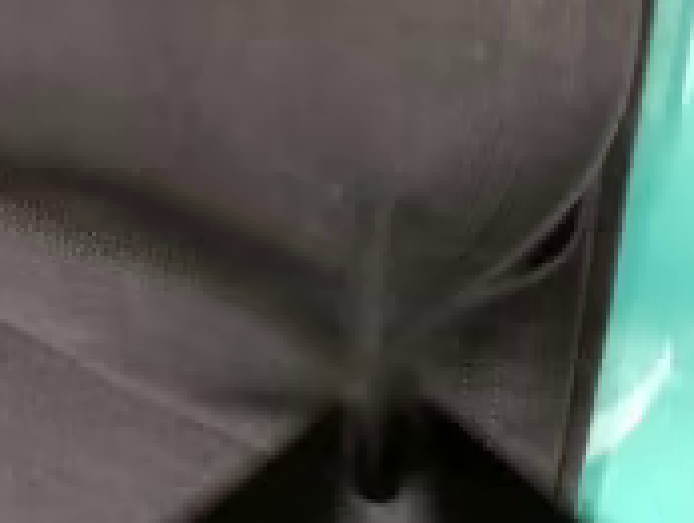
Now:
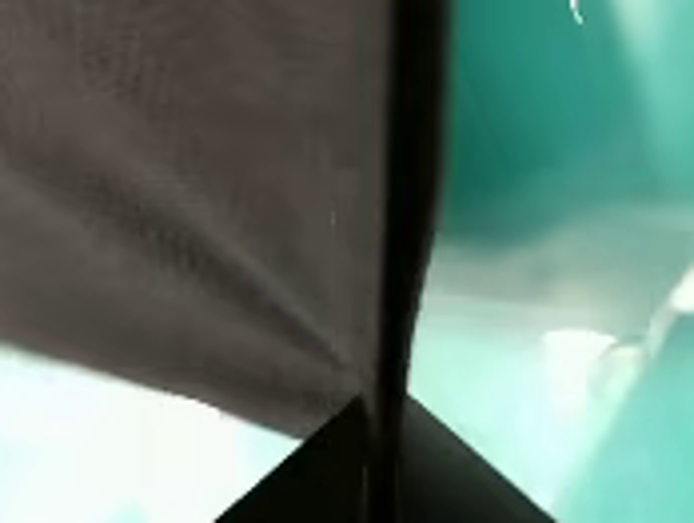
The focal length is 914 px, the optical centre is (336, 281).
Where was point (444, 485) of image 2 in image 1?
on the gripper
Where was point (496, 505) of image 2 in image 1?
on the gripper
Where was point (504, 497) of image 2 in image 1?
on the gripper
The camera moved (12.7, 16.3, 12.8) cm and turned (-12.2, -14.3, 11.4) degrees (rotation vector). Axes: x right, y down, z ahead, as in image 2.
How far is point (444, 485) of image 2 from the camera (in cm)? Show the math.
In image 1: it moves with the camera, so can't triangulate
Estimated depth ≈ 12.3 cm
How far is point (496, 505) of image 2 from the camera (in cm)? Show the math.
In image 1: it moves with the camera, so can't triangulate
Estimated depth ≈ 11.8 cm
